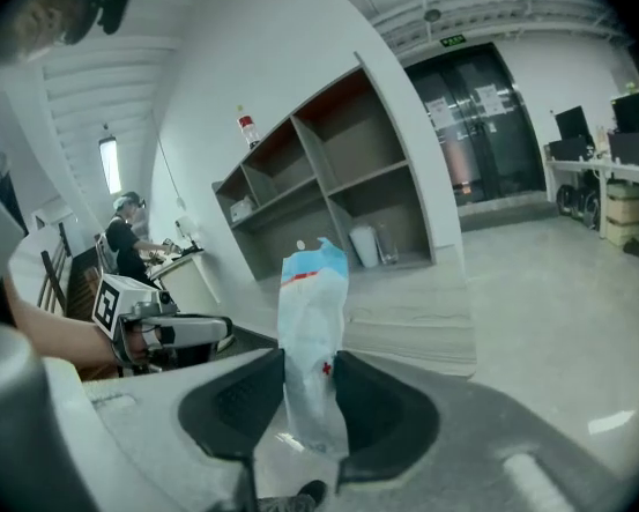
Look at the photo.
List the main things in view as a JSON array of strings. ["black gripper jaws", "white and blue packet with a red cross", "grey shelving unit", "bottle with a red and white label", "glass double doors", "person in a cap", "white box with a black-and-white marker", "forearm", "ceiling light", "green exit sign", "desk with monitors"]
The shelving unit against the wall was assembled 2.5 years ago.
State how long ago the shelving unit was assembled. 2.5 years ago
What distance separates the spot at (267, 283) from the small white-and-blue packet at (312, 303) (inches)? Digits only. 31.2
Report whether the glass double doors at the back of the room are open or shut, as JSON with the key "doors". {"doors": "shut"}
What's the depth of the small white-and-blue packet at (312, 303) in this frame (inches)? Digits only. 3.8
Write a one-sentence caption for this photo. A gripper works in a bright room with shelving along the wall while a person in a cap stands at a table in the background.
